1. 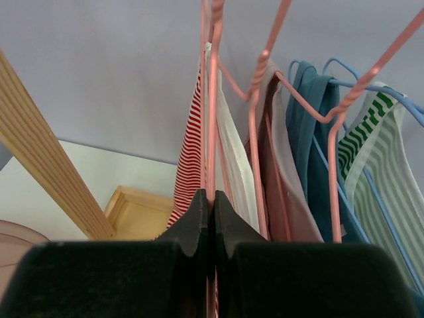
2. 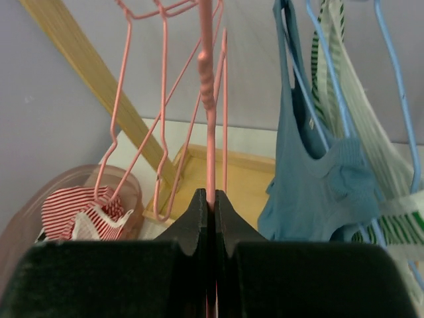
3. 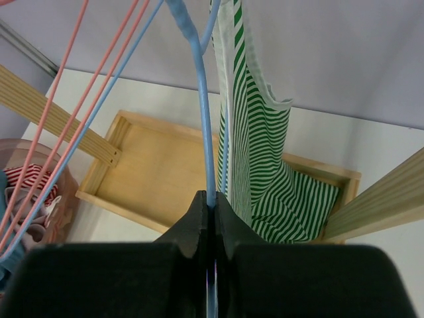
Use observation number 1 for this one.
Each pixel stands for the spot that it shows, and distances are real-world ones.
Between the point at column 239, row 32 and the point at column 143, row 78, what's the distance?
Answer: About 20.3 centimetres
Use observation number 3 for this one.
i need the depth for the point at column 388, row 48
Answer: About 38.4 centimetres
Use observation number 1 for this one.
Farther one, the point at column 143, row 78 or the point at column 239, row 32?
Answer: The point at column 143, row 78
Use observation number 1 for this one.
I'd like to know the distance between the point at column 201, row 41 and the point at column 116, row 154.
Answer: About 43.3 centimetres
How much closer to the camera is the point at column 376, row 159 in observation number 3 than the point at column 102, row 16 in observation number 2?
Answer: 9.4 centimetres
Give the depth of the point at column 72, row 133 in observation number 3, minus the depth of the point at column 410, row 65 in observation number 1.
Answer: 13.8 centimetres
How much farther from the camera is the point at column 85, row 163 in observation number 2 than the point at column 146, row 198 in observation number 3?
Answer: 28.6 centimetres
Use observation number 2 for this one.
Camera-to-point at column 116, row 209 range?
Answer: About 68.2 centimetres
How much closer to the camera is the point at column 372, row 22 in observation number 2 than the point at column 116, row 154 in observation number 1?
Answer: 27.6 centimetres
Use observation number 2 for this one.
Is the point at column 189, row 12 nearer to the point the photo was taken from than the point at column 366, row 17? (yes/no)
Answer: No
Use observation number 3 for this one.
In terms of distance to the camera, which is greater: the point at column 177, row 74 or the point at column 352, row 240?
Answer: The point at column 177, row 74
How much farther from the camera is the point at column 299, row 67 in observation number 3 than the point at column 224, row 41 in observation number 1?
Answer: 8.9 centimetres
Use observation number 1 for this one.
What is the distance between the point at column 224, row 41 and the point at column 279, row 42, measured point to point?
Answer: About 8.2 centimetres
